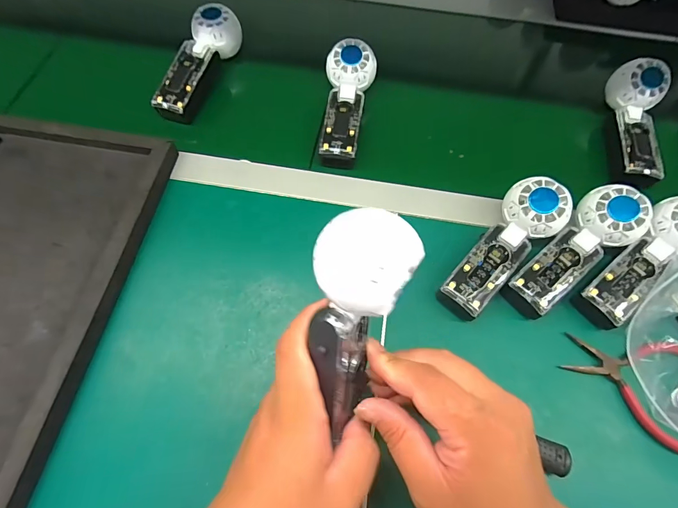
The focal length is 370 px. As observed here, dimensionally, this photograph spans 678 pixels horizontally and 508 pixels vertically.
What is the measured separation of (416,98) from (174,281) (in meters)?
0.472

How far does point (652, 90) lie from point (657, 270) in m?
0.248

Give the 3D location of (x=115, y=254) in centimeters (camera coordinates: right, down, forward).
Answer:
(-22.1, 0.0, 36.1)

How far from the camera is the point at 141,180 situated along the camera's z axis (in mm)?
395

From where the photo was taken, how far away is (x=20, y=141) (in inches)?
16.75

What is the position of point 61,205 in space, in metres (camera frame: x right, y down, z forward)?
(-0.301, -0.053, 0.397)

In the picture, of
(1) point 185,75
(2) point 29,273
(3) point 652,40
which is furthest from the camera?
(3) point 652,40

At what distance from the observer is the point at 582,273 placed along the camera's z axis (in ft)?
1.203

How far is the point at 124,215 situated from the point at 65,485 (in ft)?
0.804

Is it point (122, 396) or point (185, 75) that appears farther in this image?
point (185, 75)

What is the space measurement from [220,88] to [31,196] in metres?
0.271

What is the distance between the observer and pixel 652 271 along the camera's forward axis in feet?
1.192

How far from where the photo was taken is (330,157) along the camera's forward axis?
1.412 ft

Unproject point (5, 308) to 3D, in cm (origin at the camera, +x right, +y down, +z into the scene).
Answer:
(-31.8, 5.2, 34.9)

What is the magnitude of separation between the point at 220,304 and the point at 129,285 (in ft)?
0.317

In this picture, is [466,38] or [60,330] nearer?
[60,330]

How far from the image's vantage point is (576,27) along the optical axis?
60.4 cm

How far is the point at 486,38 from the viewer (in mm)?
685

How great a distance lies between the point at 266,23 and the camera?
0.608 metres

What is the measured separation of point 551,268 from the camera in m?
0.368

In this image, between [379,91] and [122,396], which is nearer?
[122,396]

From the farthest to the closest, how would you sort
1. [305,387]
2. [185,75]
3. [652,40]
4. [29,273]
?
1. [652,40]
2. [185,75]
3. [29,273]
4. [305,387]

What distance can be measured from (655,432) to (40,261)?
1.981 ft
